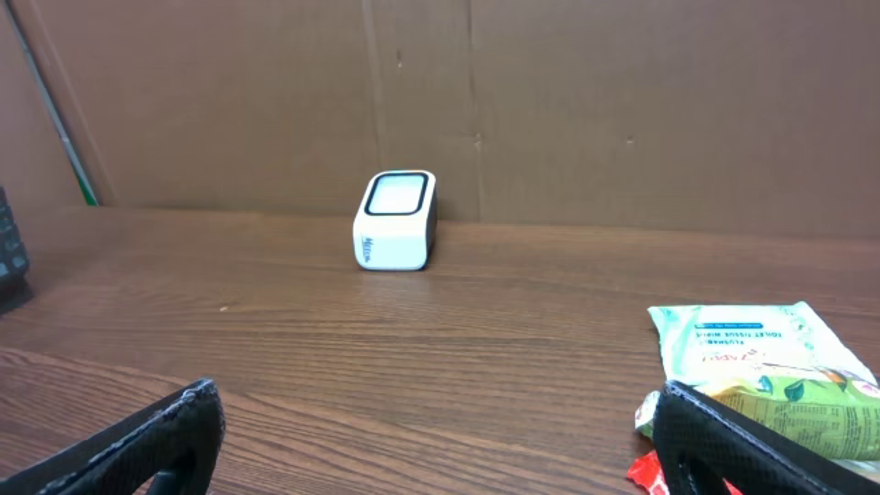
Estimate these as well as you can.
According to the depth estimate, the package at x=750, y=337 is 33.6 cm from the camera.
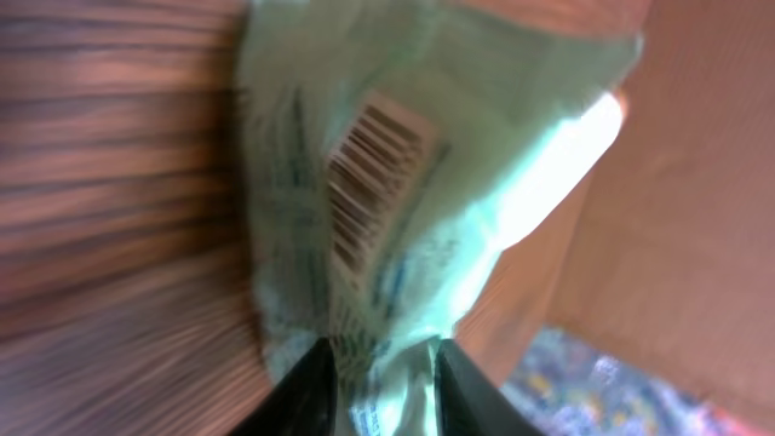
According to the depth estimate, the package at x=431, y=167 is 9.0 cm from the camera.
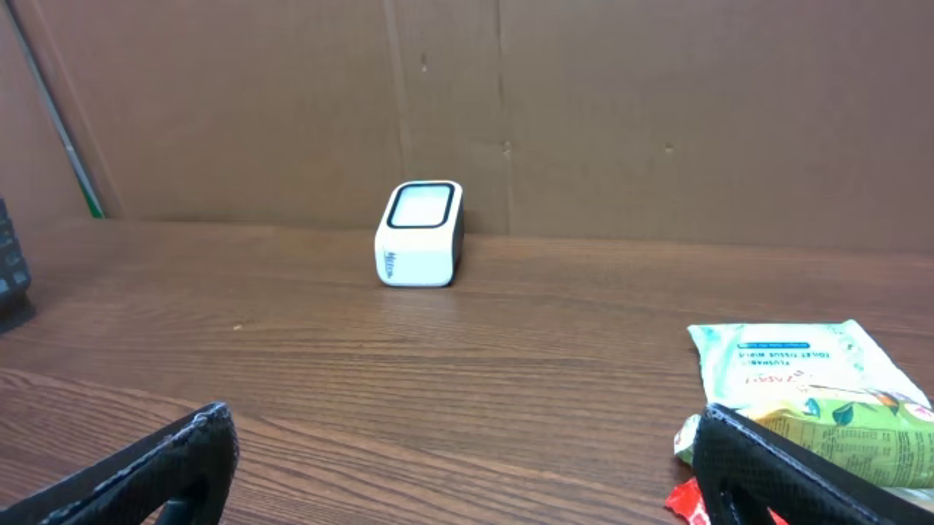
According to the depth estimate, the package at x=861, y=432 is 25.0 cm from the camera.
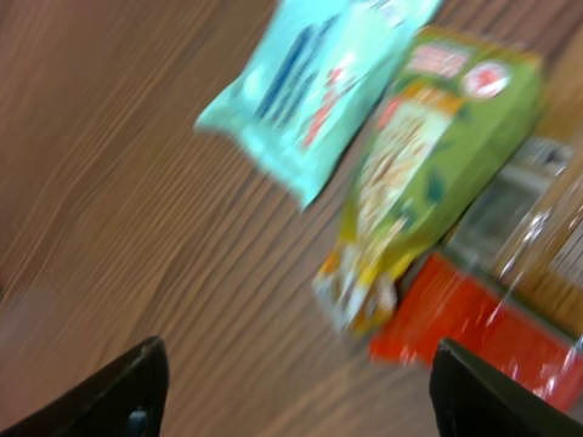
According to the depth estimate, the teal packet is 20.3 cm from the camera.
